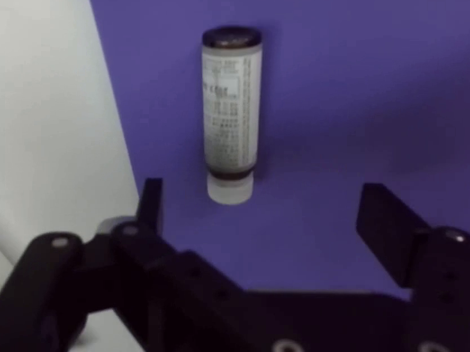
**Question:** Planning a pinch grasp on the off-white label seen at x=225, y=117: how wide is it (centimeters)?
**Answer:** approximately 2.3 cm

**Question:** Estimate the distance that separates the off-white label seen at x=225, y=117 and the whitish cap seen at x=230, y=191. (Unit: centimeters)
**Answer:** approximately 3.9 cm

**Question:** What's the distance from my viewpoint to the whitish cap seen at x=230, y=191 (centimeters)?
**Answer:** approximately 19.4 cm

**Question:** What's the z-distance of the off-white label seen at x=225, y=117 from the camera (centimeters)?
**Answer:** approximately 17.3 cm

